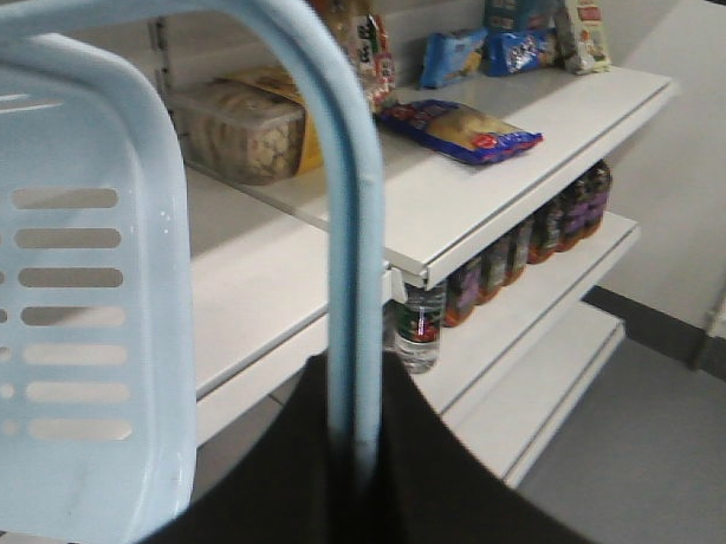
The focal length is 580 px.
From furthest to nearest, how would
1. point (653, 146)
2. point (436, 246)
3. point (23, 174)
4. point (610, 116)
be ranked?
point (653, 146) → point (610, 116) → point (436, 246) → point (23, 174)

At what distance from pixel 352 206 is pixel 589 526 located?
3.821ft

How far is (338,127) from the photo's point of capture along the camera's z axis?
89 millimetres

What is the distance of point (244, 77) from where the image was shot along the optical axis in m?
0.71

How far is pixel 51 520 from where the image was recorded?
0.865 feet

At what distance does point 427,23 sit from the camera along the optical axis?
1.05 metres

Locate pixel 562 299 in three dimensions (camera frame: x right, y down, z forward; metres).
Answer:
(0.333, 0.046, 0.993)

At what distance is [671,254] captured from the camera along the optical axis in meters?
1.32

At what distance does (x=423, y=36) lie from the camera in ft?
3.46

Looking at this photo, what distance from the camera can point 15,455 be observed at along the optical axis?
0.880 ft

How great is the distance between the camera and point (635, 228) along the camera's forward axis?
1172mm

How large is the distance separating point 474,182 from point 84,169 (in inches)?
21.23

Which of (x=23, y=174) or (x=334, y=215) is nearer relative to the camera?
(x=334, y=215)

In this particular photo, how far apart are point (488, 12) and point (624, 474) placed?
0.94 m

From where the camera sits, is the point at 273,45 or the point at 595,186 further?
the point at 595,186

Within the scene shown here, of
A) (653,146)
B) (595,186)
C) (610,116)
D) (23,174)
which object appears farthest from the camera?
(653,146)

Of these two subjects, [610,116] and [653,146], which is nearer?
[610,116]

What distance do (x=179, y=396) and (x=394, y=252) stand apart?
338 mm

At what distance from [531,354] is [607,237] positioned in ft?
0.90

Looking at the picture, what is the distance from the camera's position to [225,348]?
45.8 centimetres

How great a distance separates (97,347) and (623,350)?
1.43m

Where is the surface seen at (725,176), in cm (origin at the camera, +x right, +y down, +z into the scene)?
(72.8, -19.2, 119.3)

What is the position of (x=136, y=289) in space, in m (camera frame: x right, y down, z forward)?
(-0.098, 0.007, 0.255)
